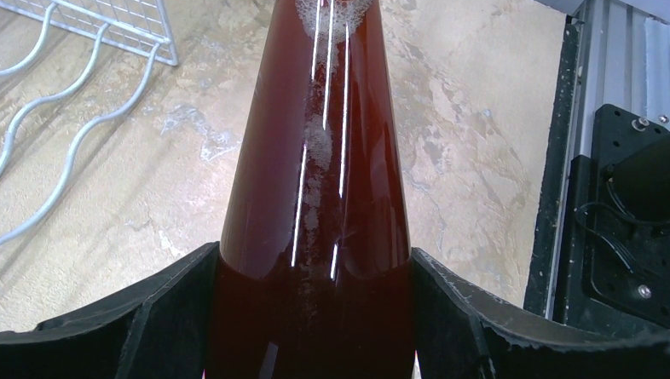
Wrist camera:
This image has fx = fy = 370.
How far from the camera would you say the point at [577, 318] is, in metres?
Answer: roughly 0.255 m
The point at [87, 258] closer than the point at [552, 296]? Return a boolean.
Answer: true
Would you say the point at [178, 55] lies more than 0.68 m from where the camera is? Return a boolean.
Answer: false
